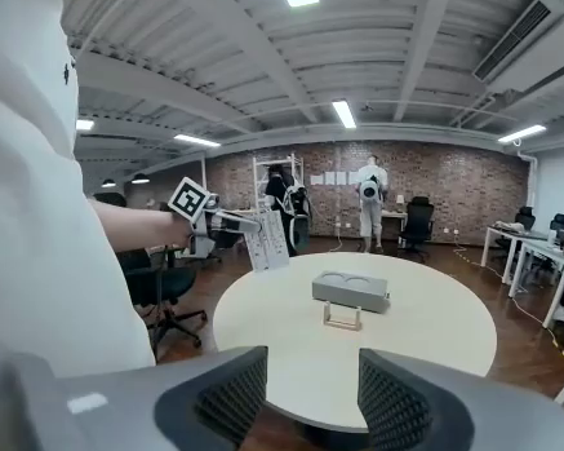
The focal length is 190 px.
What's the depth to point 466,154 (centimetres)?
It's about 294 cm away.
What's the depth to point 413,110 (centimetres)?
It's about 300 cm away.
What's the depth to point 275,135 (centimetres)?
It's about 477 cm away.
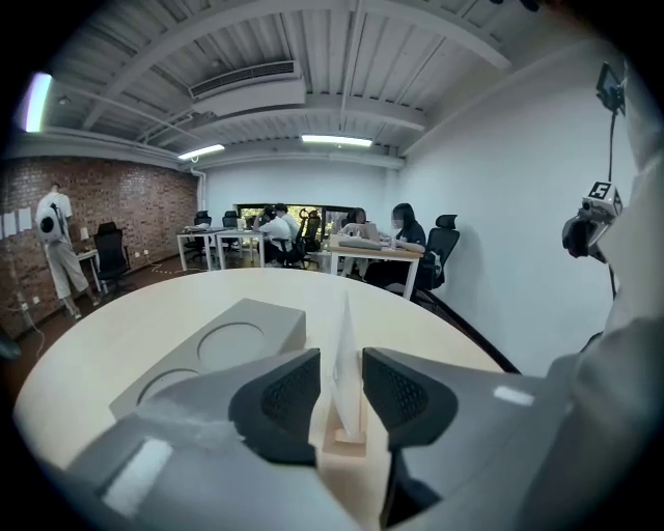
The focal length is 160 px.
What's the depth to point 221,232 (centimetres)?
It's about 194 cm away.
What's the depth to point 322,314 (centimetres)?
It's about 34 cm away.
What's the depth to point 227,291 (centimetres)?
It's about 38 cm away.
